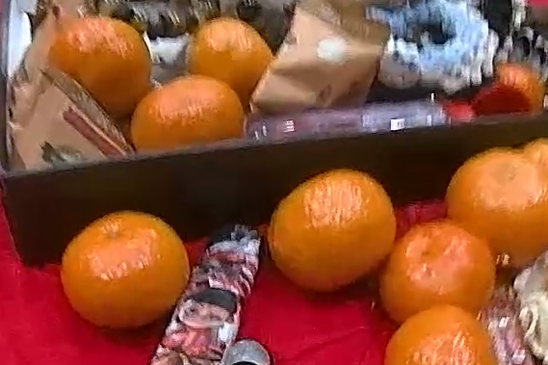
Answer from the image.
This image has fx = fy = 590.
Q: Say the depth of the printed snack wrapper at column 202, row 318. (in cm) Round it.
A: Its depth is about 17 centimeters.
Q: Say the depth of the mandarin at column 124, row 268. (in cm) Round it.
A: Its depth is about 16 centimeters.
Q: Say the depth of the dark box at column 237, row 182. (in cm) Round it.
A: Its depth is about 19 centimeters.
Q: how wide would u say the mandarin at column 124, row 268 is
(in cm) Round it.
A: I'd estimate 4 centimeters.
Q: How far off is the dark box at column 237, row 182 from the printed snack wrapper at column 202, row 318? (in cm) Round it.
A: approx 5 centimeters
